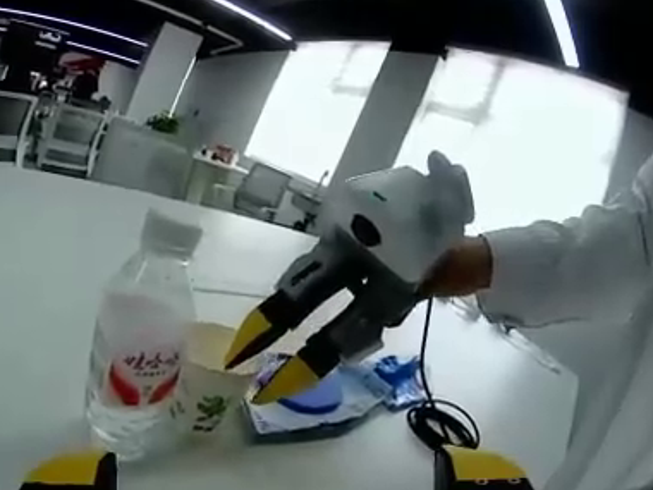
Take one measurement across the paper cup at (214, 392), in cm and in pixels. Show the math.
Physical size ≈ 9.2 cm
Edge pixels: (205, 434), (229, 327)
Size in the image = √((229 − 205)² + (434 − 327)²) = 110 px
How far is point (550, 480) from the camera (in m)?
0.401
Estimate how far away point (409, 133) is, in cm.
282.8
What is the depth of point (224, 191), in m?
3.372
